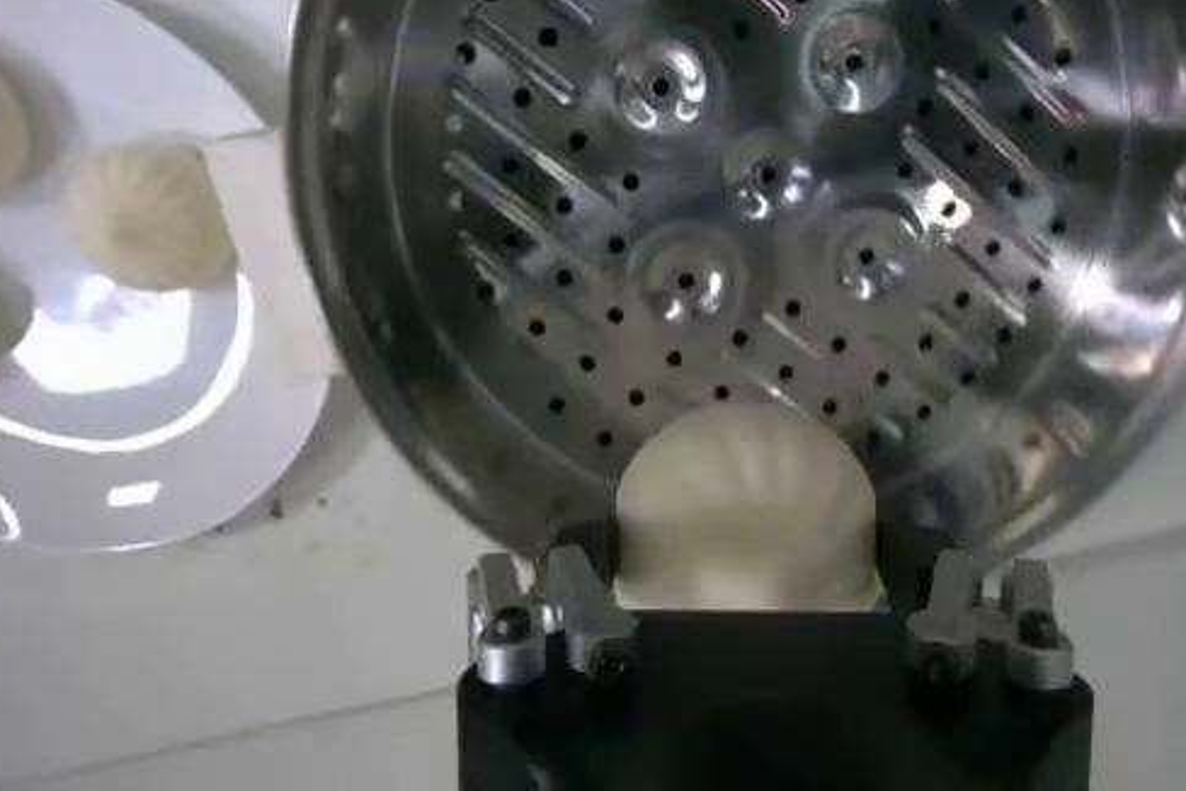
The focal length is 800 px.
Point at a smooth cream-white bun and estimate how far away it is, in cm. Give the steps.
Location: (144, 209)
Edge pixels: (122, 147), (168, 290)
Size in pixels = √((168 - 122)² + (290 - 147)²) = 150 px
Real size ≈ 7.8 cm
Distance from the camera = focal length · real size / size in pixels = 800 · 7.8 / 150 = 41.6 cm
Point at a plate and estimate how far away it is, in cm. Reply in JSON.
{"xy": [137, 423], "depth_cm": 46.3}
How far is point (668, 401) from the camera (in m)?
0.32
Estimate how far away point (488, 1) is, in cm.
27.6
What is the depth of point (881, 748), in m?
0.13
